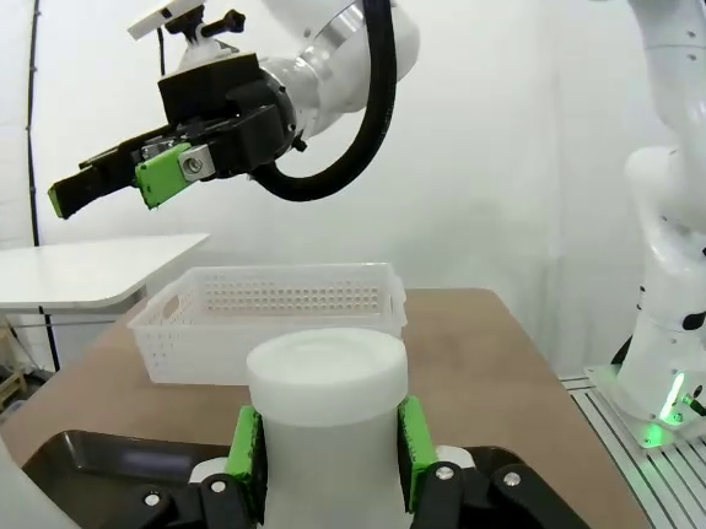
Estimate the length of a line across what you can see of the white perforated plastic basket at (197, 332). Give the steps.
Real size ≈ 28.3 cm
Edges: (129, 327), (405, 321)
Size in pixels = √((405 − 129)² + (327 − 321)²) = 276 px
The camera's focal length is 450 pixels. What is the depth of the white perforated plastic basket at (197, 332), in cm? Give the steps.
Distance from the camera = focal length × real size ÷ size in pixels = 450 × 28.3 ÷ 276 = 46.1 cm
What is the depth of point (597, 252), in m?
1.266
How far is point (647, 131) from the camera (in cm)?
110.0
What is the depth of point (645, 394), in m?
0.523
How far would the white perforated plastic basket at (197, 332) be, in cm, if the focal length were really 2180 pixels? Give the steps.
Distance from the camera = focal length × real size ÷ size in pixels = 2180 × 28.3 ÷ 276 = 223.5 cm
